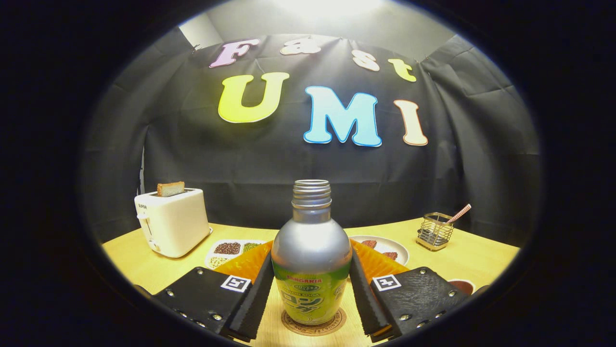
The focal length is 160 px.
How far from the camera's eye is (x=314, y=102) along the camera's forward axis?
565 mm

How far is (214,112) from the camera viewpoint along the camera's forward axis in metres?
0.508

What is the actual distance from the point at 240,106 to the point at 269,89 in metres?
0.146

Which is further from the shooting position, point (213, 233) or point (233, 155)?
point (233, 155)

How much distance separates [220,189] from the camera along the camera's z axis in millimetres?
529

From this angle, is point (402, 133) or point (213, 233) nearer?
point (213, 233)

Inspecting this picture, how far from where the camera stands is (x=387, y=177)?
614 millimetres

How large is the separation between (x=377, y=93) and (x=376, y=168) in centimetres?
42.5

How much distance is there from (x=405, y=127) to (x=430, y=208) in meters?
0.500

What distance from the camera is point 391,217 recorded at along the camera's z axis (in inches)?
24.62

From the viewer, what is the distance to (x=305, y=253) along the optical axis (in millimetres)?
91

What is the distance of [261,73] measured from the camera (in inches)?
21.03

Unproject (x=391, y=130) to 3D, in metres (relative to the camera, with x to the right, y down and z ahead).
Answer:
(0.352, -0.254, 0.616)

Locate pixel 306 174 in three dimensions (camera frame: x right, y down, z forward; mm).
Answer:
(-25, -23, 569)

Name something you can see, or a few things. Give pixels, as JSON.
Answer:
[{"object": "counter", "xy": [462, 260]}, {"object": "round coaster", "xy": [315, 329]}]

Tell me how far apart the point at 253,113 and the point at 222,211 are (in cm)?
45.3

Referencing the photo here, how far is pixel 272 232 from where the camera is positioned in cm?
47.3

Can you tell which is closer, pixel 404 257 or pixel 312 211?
pixel 312 211
